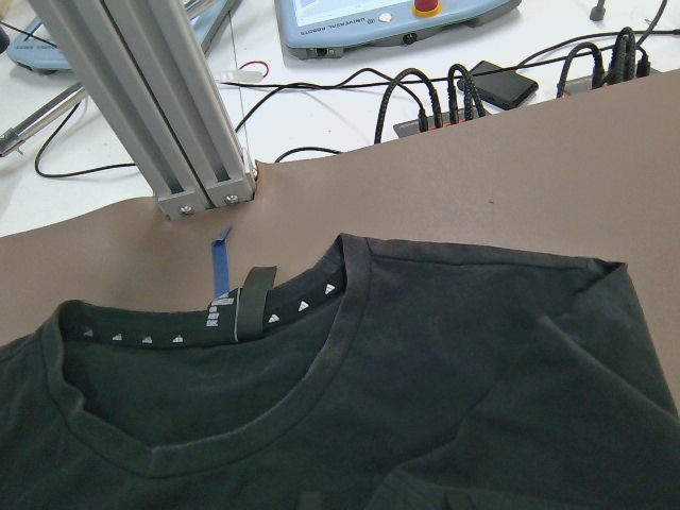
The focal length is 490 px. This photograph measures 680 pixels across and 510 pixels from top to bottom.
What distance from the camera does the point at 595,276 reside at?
0.276 m

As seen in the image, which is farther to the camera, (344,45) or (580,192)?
(344,45)

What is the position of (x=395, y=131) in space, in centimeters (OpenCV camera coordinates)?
(5.6, -12.5, 50.4)

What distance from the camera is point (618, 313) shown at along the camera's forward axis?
261 mm

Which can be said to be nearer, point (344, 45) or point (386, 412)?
point (386, 412)

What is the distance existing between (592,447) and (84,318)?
0.957 feet

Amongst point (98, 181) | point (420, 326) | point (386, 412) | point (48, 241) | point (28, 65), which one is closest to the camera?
point (386, 412)

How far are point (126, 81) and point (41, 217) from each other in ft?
1.131

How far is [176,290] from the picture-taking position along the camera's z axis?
12.59 inches

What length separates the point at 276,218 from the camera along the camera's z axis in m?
0.341

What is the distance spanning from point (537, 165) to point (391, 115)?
0.234 meters

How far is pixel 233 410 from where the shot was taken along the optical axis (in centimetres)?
26.3

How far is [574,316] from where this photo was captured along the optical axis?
263 mm

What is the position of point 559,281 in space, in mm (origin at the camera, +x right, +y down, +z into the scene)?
(124, 16, 280)

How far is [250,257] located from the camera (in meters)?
0.327

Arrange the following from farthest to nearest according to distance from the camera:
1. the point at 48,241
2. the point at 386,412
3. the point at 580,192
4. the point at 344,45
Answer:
the point at 344,45
the point at 48,241
the point at 580,192
the point at 386,412

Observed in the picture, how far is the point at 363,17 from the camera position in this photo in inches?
23.59

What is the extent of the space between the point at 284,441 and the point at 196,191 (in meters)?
0.173

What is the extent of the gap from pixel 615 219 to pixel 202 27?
55.5 cm

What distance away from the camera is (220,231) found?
13.37 inches

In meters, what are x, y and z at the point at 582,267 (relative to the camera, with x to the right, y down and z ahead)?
(0.138, 0.008, 0.281)

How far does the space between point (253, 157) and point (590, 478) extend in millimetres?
432
